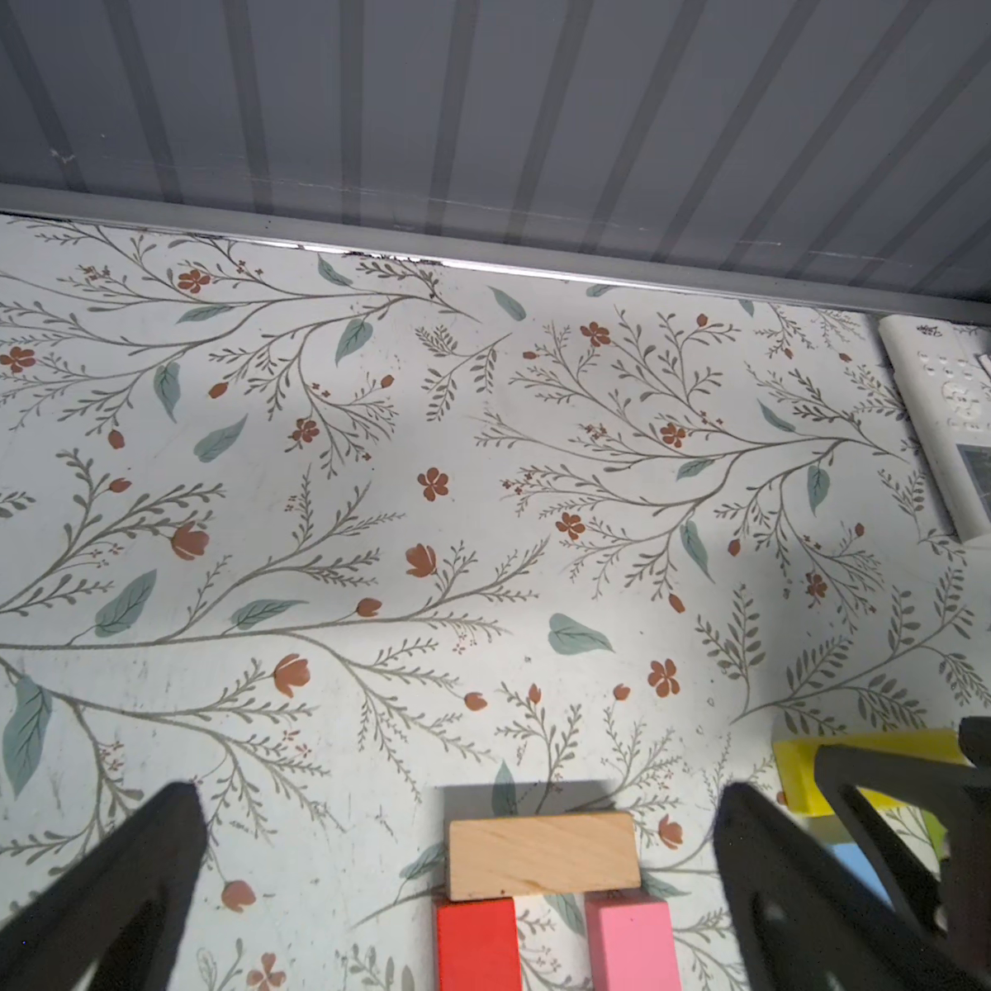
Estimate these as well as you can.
| the yellow rectangular wooden block seen at 536,855 measured length | 75mm. |
| sensor-to-yellow rectangular wooden block seen at 536,855 distance | 214mm. |
| depth of the white remote | 355mm. |
| dist the yellow rectangular wooden block seen at 536,855 to the white remote seen at 955,400 | 370mm. |
